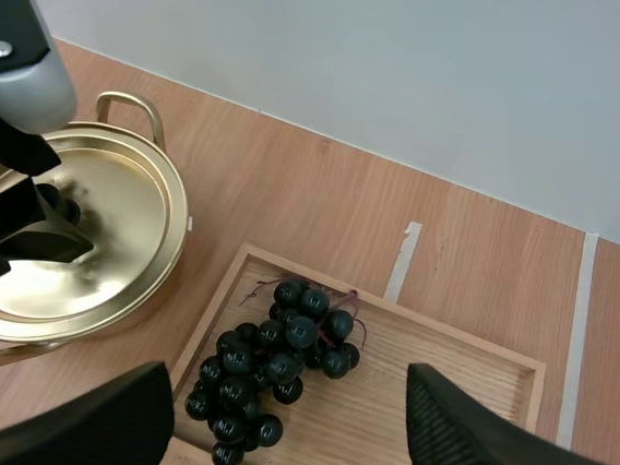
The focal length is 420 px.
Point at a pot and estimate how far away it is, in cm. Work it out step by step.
Position in the image: (123, 182)
Edge pixels: (50, 351), (150, 101)
Size in pixels = √((150 − 50)² + (351 − 101)²) = 269 px
Actual size ≈ 18.8 cm
Distance = focal length × actual size ÷ size in pixels = 420 × 18.8 ÷ 269 = 29.4 cm
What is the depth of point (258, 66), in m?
0.380
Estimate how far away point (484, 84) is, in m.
0.311
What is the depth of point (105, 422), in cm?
8.4
